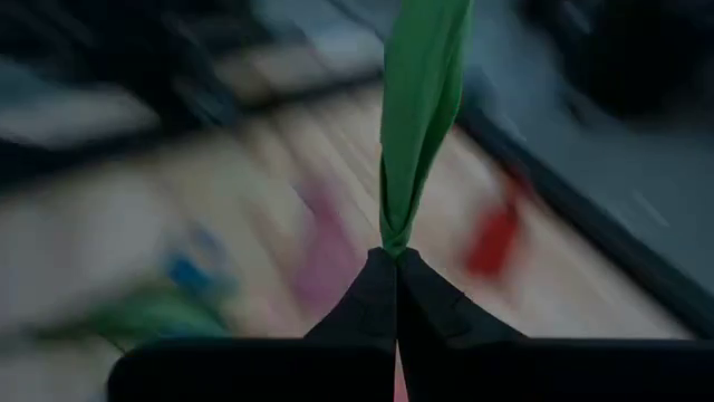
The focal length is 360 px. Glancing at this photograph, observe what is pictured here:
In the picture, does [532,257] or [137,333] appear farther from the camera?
[532,257]

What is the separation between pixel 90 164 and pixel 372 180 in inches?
14.62

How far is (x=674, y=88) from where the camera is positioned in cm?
170.4

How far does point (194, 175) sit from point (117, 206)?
0.309 ft

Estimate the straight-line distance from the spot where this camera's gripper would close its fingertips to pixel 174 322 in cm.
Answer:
30.6

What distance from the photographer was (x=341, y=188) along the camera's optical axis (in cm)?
46.3

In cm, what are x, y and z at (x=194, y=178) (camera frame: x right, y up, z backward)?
(-21.6, 3.2, -47.1)

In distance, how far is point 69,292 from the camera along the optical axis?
14.08 inches

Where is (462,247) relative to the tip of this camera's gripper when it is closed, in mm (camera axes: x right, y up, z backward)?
(103, -31, -292)

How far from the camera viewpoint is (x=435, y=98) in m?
0.108

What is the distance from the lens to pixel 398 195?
0.112 metres

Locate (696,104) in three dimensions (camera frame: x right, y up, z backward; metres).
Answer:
(1.592, 0.466, -1.700)

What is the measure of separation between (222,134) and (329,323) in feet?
1.711

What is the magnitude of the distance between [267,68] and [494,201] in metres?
0.468

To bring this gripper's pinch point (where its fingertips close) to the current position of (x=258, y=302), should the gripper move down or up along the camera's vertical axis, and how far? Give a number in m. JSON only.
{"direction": "down", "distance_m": 0.078}

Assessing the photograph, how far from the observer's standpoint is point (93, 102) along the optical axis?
58.0 cm

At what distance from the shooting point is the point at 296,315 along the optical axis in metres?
0.345

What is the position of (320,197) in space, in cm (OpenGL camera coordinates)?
(-4.9, 0.7, -45.1)

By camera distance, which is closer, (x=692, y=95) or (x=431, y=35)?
(x=431, y=35)

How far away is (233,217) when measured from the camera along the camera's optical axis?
1.400 feet

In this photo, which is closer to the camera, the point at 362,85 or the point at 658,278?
the point at 658,278

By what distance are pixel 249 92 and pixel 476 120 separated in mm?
369

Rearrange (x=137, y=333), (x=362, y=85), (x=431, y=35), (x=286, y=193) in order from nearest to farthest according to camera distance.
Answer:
(x=431, y=35) → (x=137, y=333) → (x=286, y=193) → (x=362, y=85)

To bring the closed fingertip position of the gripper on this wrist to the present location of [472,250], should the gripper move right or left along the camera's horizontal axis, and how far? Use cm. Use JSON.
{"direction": "right", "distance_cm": 11.3}

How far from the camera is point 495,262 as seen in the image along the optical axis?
1.275ft

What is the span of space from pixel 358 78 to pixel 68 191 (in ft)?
1.504

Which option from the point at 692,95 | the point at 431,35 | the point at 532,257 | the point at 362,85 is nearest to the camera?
the point at 431,35
